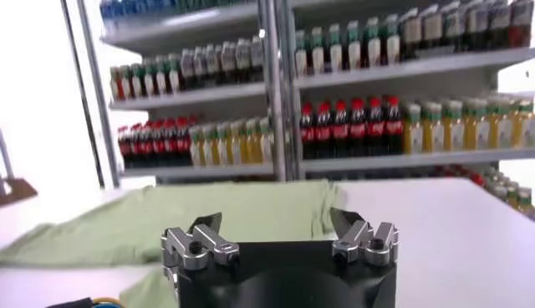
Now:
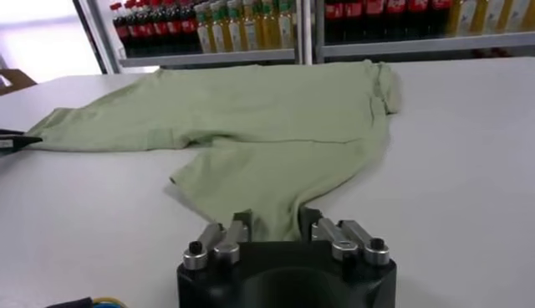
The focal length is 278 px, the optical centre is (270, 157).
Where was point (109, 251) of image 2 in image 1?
out of view
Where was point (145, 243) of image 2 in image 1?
out of view
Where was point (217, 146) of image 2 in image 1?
hidden
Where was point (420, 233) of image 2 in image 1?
out of view
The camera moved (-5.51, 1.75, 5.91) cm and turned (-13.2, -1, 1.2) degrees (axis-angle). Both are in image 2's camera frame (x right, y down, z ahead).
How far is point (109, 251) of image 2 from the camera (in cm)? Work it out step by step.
Same point in image 1: out of view, so can't triangulate
Depth by eye ≈ 23.3 cm
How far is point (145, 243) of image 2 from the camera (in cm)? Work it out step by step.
Same point in image 1: out of view, so can't triangulate
Depth by eye ≈ 23.5 cm
